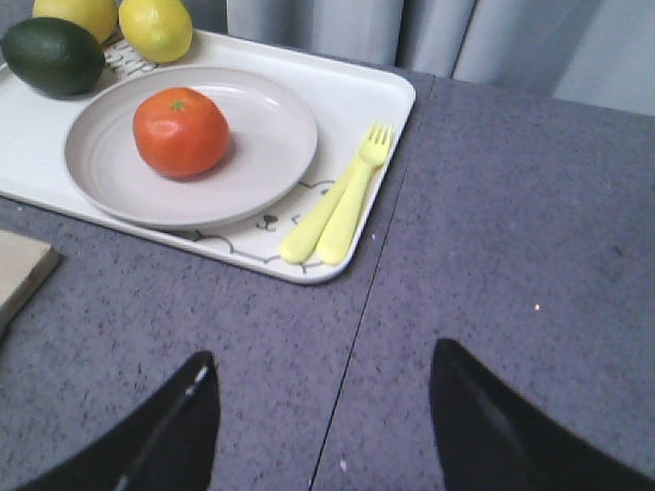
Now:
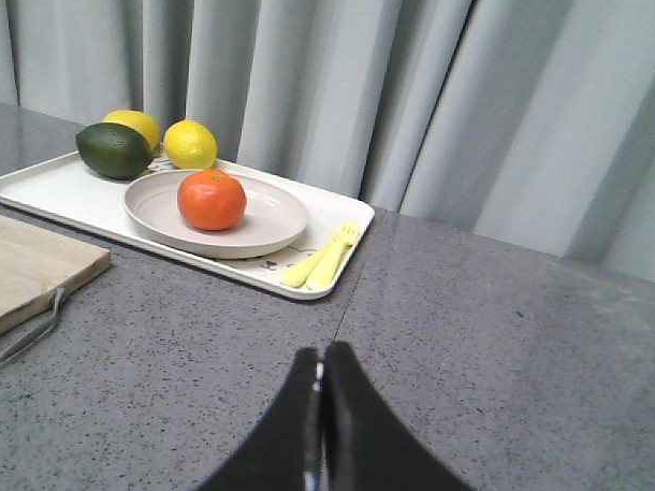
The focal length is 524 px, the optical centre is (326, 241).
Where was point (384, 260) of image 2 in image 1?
[426, 177]
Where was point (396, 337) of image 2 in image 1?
[439, 328]
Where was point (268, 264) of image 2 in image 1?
[267, 221]
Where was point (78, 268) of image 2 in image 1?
[11, 287]
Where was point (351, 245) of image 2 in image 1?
[381, 165]
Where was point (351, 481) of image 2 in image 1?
on the gripper
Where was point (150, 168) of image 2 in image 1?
[113, 62]
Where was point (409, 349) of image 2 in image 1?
hidden
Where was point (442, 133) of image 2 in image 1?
out of view
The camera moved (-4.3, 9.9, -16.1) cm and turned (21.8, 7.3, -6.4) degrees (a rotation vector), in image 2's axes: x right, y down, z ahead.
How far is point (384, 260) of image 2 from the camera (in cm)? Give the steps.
Match in image 1: (426, 177)
Lens distortion: small
Without the rotation = (426, 177) rotated by (-21.8, -7.3, 6.4) degrees = (355, 387)
Parallax in y = 387 − 260 = 127 px
Pixels from centre = 387 − 241 = 146 px
Depth = (focal length × move down − pixels from centre × move ahead) ÷ parallax = (524 × 9.9 − 146 × (-16.1)) ÷ 127 = (5187.6 − (-2350.6)) ÷ 127 = 7538.2 ÷ 127 = 59.4 cm
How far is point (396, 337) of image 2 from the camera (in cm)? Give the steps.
Match in image 1: (439, 328)
Lens distortion: small
Without the rotation = (439, 328) rotated by (-21.8, -7.3, 6.4) degrees = (358, 565)
Parallax in y = 565 − 337 = 228 px
Pixels from centre = 565 − 241 = 324 px
Depth = (focal length × move down − pixels from centre × move ahead) ÷ parallax = (524 × 9.9 − 324 × (-16.1)) ÷ 228 = (5187.6 − (-5216.4)) ÷ 228 = 10404 ÷ 228 = 45.6 cm
